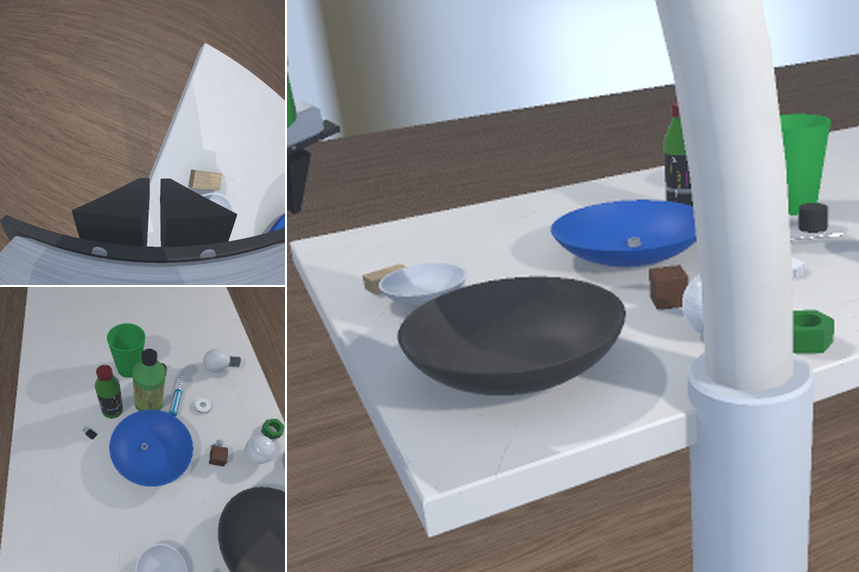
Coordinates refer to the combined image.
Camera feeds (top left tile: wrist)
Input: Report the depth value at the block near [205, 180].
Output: 20.0 centimetres.
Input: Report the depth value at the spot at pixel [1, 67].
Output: 84.2 centimetres.
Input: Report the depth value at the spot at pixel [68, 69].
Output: 89.2 centimetres.
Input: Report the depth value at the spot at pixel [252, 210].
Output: 22.1 centimetres.
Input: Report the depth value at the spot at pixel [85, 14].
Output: 93.5 centimetres.
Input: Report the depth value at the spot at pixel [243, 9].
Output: 112.0 centimetres.
